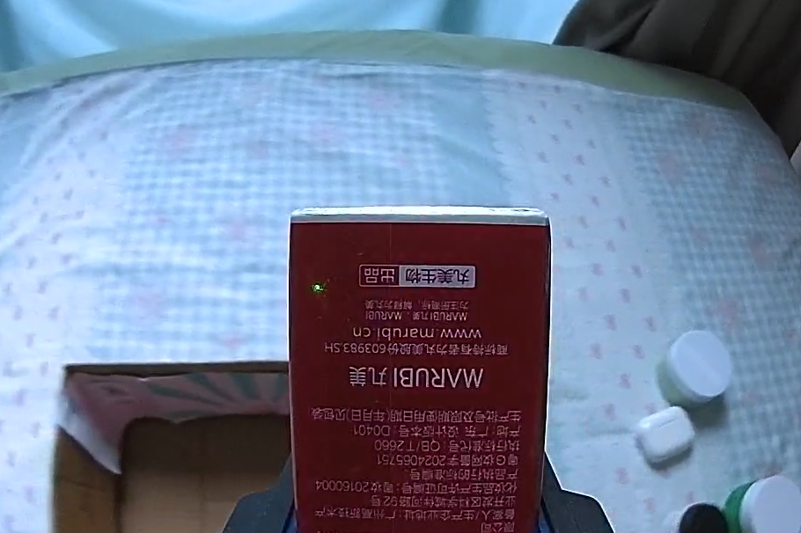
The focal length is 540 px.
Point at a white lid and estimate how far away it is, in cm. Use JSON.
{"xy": [662, 434], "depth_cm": 45.6}
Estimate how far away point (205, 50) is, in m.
0.64
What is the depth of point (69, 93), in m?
0.58
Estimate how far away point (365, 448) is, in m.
0.08
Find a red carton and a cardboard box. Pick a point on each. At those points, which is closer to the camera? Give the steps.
Red carton: at (417, 311), depth ≈ 7.9 cm
Cardboard box: at (157, 455), depth ≈ 40.6 cm
Compare the depths: 7.9 < 40.6
Answer: red carton
